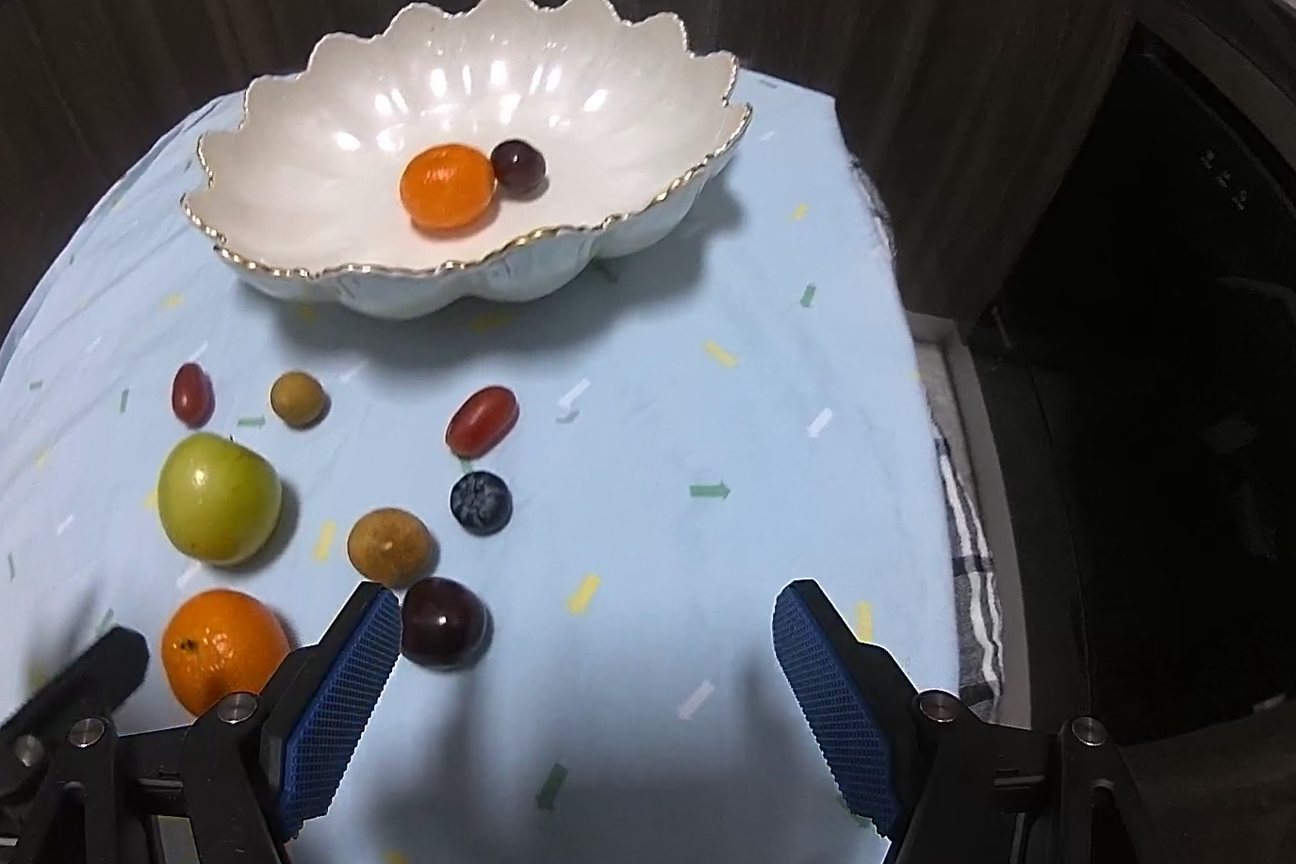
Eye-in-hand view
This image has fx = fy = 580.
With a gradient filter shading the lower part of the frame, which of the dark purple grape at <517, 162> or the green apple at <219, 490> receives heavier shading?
the green apple

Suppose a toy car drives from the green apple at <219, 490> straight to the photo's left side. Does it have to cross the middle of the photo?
no

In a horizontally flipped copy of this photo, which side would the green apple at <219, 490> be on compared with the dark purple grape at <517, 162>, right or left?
right

